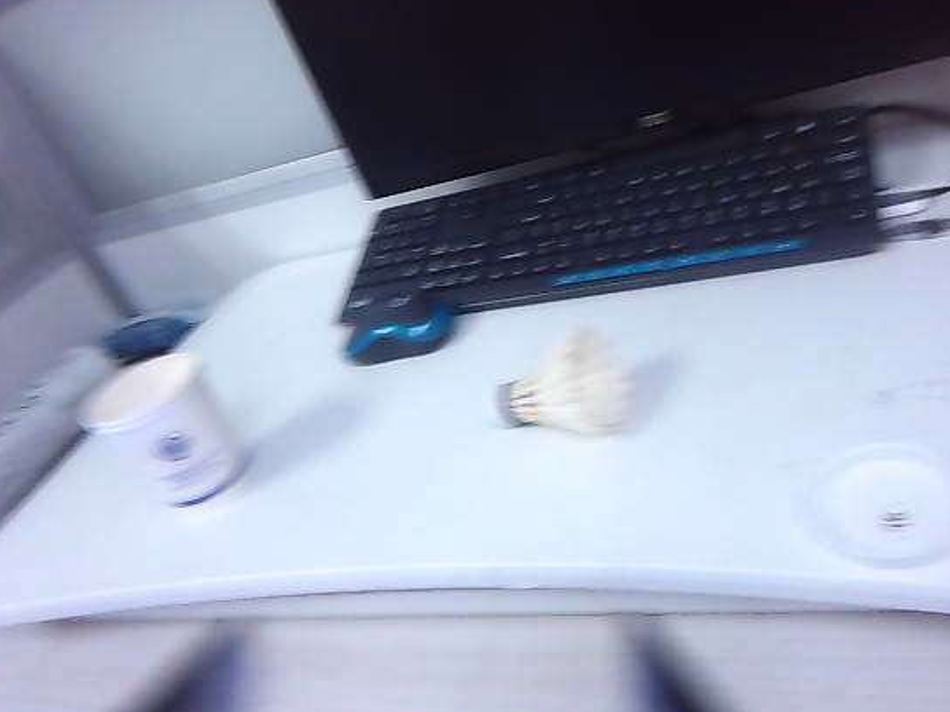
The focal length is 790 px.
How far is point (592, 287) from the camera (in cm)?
59.2
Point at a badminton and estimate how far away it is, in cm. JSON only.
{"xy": [566, 386], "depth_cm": 45.1}
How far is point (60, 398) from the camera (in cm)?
79.4
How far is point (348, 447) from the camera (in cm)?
53.8
